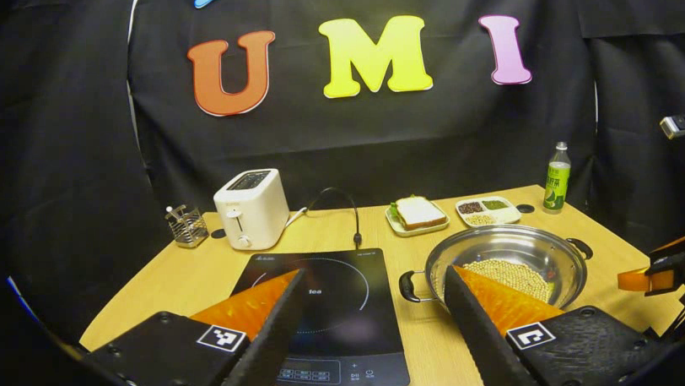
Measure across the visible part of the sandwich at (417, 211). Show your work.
True size: about 11.3 cm
Endpoints: (393, 216), (438, 208)
Size in the image = sqrt((438 - 393)^2 + (216 - 208)^2) = 46 px
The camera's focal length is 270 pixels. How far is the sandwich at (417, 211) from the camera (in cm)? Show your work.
Distance from the camera = focal length * true size / size in the image = 270 * 11.3 / 46 = 66.3 cm
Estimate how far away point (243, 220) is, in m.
0.516
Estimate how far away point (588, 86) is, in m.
0.765
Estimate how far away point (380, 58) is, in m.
0.783
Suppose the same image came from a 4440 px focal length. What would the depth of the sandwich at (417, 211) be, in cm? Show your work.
Distance from the camera = focal length * true size / size in the image = 4440 * 11.3 / 46 = 1090.7 cm
